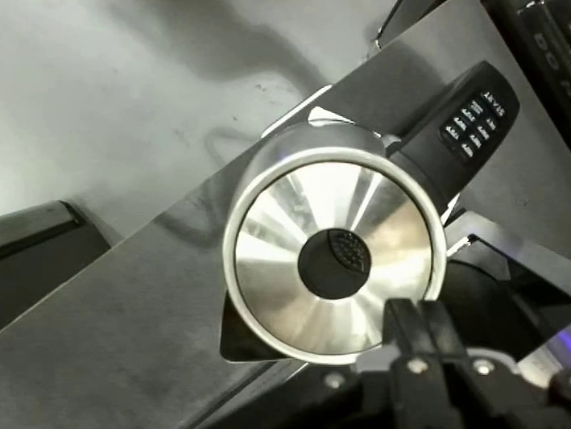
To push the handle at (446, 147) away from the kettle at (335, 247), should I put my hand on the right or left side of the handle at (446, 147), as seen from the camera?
left
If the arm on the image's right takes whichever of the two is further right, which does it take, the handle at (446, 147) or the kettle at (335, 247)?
the handle
